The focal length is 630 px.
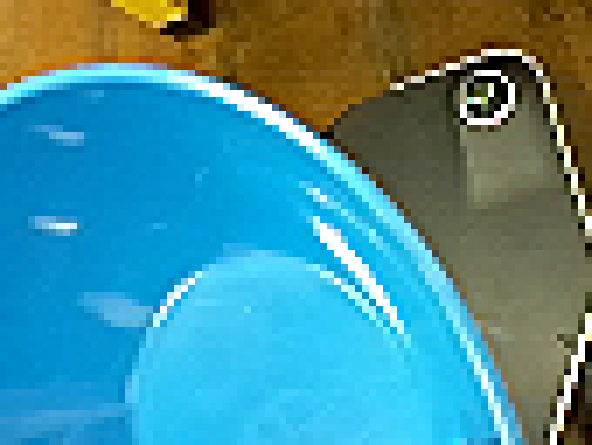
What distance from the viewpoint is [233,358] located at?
193 millimetres

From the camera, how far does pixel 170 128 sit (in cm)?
16.8

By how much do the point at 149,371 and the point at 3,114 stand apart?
87 mm

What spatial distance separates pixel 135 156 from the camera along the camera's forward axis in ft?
0.585

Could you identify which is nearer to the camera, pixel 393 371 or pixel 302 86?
pixel 393 371

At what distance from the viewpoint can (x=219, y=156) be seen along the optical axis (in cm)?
16.9

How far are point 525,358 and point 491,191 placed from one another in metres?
0.158

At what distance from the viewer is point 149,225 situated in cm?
19.2

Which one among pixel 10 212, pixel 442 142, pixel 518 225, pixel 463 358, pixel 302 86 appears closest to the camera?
pixel 463 358

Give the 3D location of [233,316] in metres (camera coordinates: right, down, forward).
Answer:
(-0.018, 0.028, 0.193)

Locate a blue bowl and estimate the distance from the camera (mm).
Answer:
(149, 330), 207 mm

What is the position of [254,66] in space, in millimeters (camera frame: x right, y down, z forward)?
(-70, -272, 1099)

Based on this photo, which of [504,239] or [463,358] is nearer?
[463,358]

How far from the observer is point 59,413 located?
202 millimetres

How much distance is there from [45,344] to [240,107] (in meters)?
0.100

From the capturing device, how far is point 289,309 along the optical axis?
185mm

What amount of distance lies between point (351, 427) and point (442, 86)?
51.4 centimetres

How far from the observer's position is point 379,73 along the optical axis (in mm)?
953
